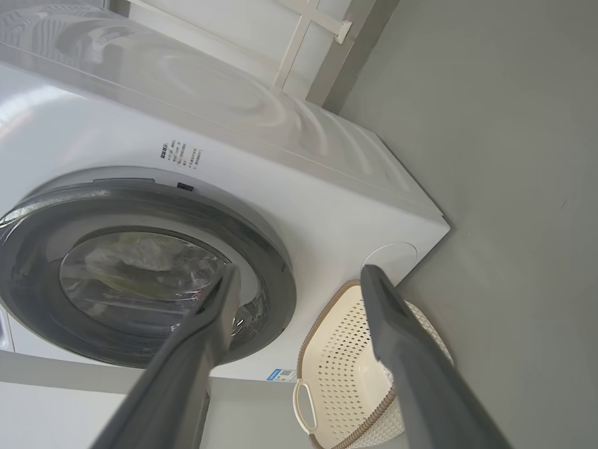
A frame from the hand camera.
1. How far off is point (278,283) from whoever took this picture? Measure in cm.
around 45.6 cm
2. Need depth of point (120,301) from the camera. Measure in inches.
around 21.9 in
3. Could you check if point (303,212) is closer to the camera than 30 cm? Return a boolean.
false
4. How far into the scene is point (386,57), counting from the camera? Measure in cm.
around 85.6 cm
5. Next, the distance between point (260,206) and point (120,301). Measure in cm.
around 35.9 cm
